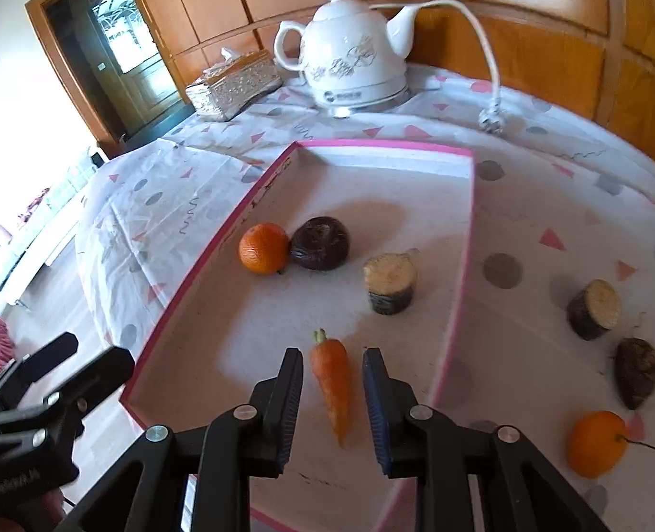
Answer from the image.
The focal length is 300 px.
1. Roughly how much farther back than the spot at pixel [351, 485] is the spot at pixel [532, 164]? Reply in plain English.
97 millimeters behind.
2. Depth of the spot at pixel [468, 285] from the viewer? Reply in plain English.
It's 182 millimeters away.
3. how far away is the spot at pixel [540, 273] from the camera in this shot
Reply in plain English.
Close to 174 millimeters.
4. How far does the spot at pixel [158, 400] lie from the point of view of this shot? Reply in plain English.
179 millimeters.
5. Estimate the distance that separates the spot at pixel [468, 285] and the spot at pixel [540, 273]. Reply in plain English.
Roughly 62 millimeters in a straight line.
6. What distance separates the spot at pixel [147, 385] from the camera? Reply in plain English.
Its depth is about 176 millimeters.
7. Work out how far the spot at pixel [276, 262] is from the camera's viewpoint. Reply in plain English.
208 millimeters.
